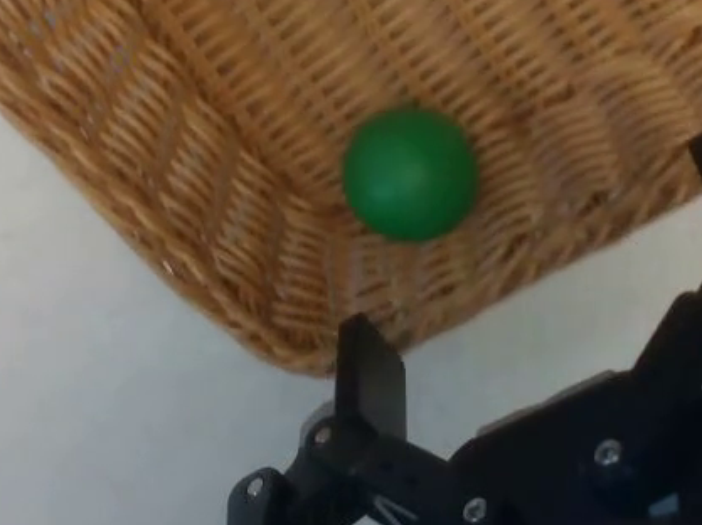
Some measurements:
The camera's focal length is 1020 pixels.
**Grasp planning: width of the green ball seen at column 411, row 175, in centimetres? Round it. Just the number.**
4

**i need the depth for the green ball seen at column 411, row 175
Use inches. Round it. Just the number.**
12

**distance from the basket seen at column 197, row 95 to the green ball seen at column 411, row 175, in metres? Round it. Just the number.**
0.08

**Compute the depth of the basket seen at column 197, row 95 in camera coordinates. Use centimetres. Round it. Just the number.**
34

